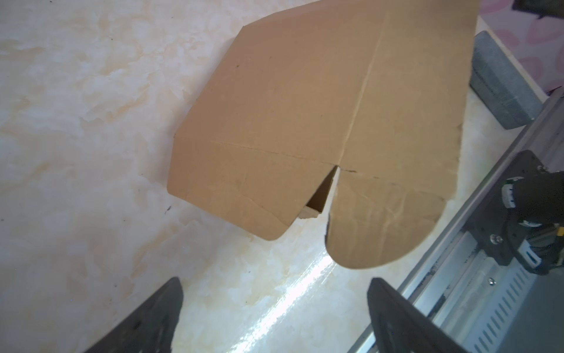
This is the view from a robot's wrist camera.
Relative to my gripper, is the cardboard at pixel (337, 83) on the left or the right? right
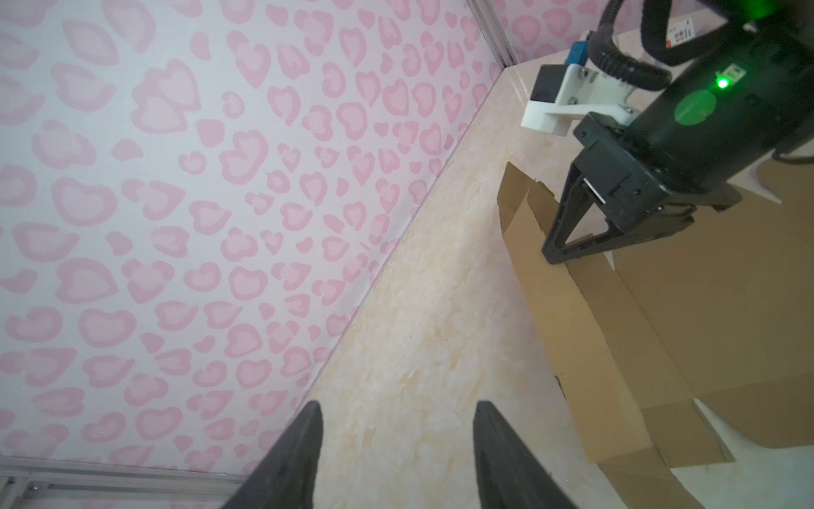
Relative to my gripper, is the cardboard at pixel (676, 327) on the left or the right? right
